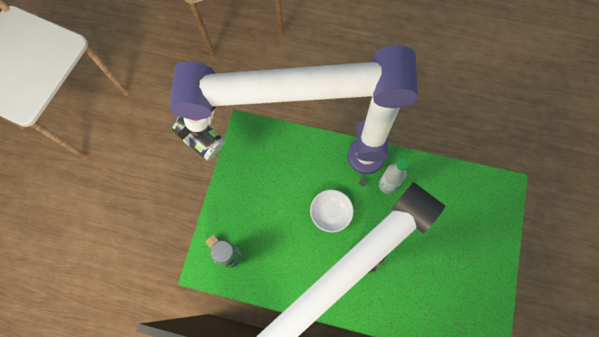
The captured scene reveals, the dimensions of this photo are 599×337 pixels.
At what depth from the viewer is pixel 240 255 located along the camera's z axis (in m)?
1.32

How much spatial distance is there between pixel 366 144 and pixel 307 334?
1016 mm

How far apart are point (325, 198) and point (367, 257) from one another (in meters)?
0.61

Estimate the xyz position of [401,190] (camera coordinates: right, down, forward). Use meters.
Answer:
(0.330, 0.073, 1.401)

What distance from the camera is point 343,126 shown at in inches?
84.12

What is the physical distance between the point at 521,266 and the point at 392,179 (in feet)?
3.46

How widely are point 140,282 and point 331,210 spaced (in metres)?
1.06

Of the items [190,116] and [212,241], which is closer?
[190,116]

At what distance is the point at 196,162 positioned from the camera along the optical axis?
2.10 meters

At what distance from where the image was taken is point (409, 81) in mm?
874

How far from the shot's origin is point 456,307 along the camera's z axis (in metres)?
1.29

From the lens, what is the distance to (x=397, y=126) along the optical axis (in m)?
2.13

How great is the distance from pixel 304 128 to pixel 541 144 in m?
1.30

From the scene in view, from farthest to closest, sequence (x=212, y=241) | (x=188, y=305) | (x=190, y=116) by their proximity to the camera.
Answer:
(x=188, y=305), (x=212, y=241), (x=190, y=116)

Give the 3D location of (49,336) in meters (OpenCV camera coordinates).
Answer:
(-1.087, 0.732, 1.882)

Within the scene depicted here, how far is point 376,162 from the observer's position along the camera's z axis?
1394 millimetres

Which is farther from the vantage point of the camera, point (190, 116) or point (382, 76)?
point (190, 116)

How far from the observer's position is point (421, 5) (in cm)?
233.1

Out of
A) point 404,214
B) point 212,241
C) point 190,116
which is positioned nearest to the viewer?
point 404,214

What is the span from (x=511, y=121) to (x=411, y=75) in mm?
1486

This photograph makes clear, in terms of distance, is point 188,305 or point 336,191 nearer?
point 336,191

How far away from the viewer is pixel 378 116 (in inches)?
40.98

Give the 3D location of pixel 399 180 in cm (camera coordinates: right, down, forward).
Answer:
(29.1, 3.6, 126.1)
